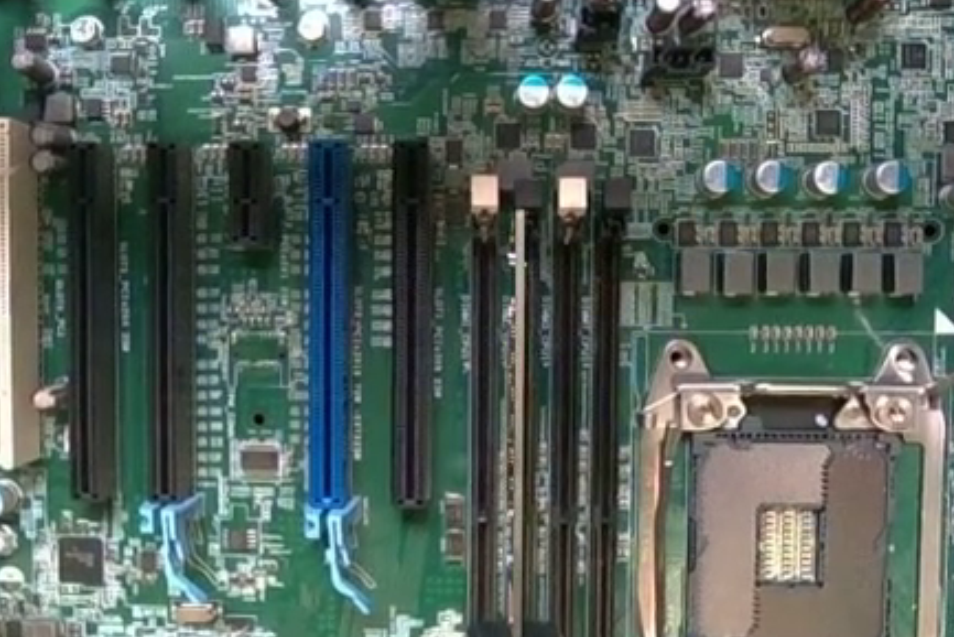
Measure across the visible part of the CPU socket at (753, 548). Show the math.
True span ≈ 7.8 cm
Edge pixels: (635, 546), (944, 552)
Apparent span = √((944 − 635)² + (552 − 546)²) = 309 px
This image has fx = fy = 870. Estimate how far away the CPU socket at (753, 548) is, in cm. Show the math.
Distance = focal length × true span ÷ apparent span = 870 × 7.8 ÷ 309 = 22.0 cm
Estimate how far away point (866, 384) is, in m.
0.214
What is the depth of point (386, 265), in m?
0.221
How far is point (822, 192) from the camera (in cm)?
20.9
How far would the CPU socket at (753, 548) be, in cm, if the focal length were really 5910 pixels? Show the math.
Distance = focal length × true span ÷ apparent span = 5910 × 7.8 ÷ 309 = 149.2 cm
